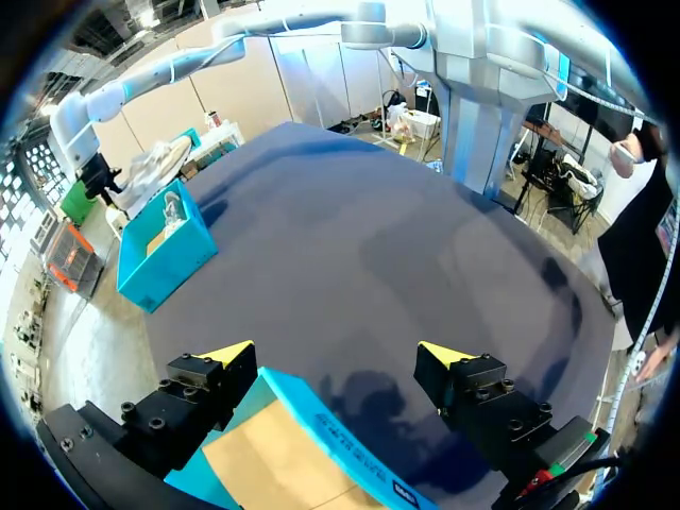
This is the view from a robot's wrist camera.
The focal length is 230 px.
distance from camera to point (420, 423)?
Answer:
27.5 cm.
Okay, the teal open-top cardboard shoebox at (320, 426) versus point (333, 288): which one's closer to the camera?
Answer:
The teal open-top cardboard shoebox at (320, 426).
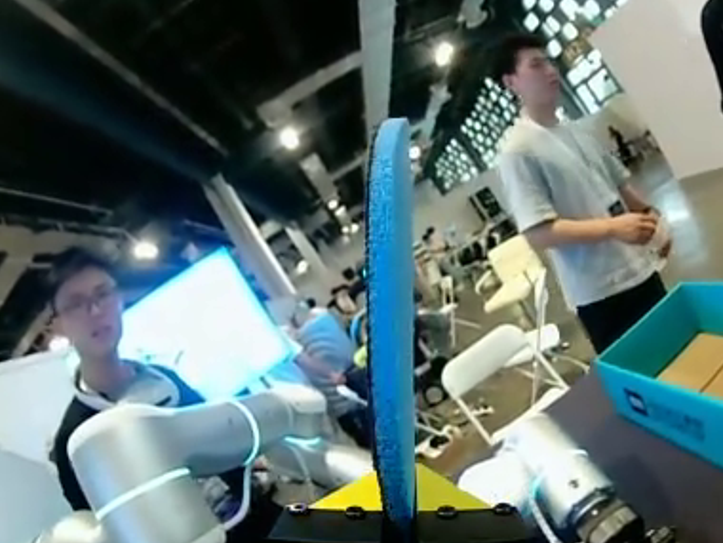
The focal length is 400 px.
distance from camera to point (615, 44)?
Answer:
431.0 cm.
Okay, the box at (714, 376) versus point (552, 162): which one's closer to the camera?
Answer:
The box at (714, 376).
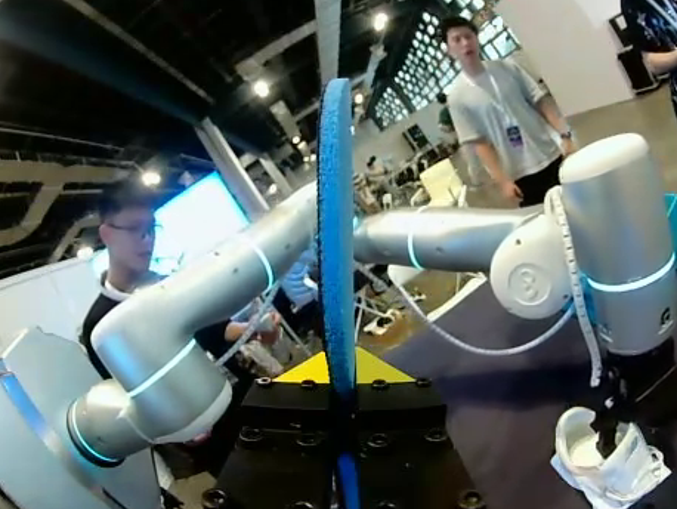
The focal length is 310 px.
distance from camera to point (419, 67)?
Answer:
636.3 cm.
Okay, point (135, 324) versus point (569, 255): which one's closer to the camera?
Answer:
Point (569, 255).
